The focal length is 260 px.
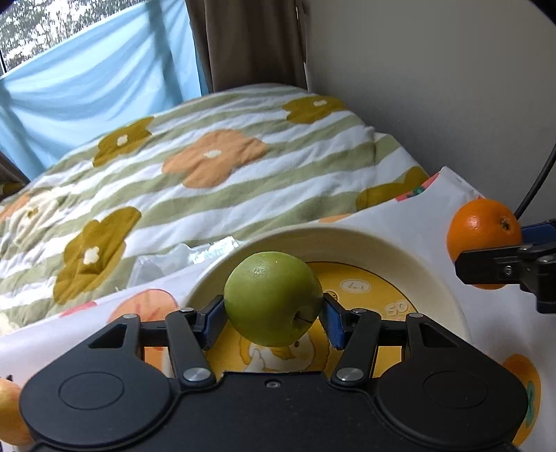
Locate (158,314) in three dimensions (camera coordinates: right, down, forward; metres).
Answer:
(-0.097, 0.062, 0.197)

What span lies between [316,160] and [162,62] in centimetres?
105.2

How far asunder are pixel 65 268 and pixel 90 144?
0.656 m

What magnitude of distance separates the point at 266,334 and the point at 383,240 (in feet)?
0.380

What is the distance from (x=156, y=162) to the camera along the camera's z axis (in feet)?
2.234

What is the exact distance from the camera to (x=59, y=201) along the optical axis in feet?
2.148

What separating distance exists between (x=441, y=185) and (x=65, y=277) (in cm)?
74.4

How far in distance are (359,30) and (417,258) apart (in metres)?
0.939

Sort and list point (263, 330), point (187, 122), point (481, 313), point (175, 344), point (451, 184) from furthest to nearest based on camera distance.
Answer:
point (187, 122), point (451, 184), point (481, 313), point (263, 330), point (175, 344)

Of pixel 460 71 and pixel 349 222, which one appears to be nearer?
pixel 349 222

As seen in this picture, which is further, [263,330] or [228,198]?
[228,198]

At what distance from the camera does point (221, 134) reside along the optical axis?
73.6 cm

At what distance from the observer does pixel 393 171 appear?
1.748ft

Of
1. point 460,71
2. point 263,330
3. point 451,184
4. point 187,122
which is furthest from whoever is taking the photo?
point 187,122

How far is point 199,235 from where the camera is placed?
491mm

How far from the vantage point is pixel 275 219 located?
0.496 meters

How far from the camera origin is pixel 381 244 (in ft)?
0.606

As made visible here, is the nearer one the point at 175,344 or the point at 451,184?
the point at 175,344

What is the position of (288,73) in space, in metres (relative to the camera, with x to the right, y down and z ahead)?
(0.077, -0.852, 1.123)

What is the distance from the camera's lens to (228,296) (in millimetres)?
127

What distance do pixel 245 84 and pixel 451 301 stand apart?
4.270 feet

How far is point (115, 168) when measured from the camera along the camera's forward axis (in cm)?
71.1

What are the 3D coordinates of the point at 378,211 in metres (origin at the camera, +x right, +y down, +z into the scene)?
(0.107, -0.030, 0.251)
